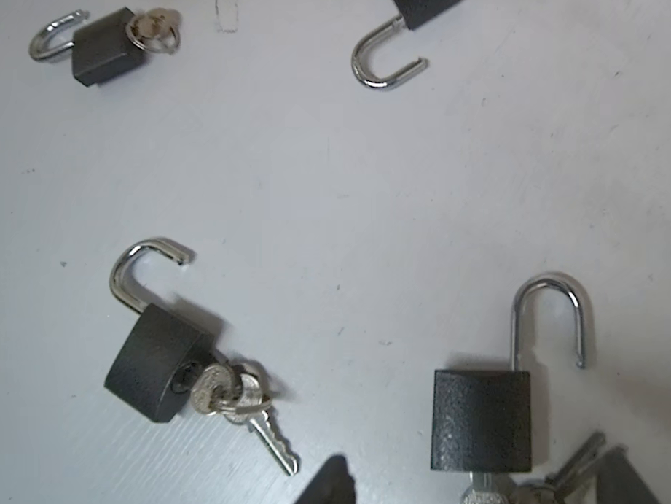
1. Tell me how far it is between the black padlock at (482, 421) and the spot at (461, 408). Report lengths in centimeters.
roughly 0.8 cm
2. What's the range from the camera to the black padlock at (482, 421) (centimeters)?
Its depth is about 15.2 cm.
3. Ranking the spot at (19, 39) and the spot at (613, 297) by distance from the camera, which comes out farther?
Looks like the spot at (19, 39).
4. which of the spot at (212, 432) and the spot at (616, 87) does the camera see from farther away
My answer is the spot at (212, 432).
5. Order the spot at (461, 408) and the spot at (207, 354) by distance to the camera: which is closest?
Should be the spot at (461, 408).
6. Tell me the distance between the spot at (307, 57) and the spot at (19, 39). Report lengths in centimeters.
About 17.2 cm.
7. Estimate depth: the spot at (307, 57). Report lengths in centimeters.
Somewhere near 23.1 cm.
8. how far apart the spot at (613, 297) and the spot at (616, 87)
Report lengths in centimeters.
About 7.8 cm apart.
